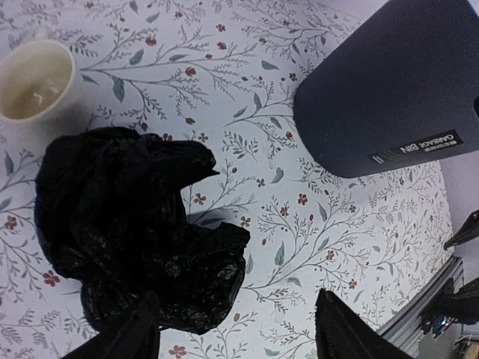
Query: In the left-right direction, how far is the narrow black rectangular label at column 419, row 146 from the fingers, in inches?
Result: right by 7.7
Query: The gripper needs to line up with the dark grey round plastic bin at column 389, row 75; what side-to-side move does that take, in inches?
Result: right by 5.9
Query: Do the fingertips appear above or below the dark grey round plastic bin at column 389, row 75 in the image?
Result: below
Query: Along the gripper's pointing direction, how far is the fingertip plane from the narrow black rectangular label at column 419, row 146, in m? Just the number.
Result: 0.156
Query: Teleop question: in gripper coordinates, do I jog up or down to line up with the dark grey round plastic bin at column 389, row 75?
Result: up
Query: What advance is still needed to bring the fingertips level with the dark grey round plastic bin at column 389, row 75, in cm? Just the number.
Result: 16.9
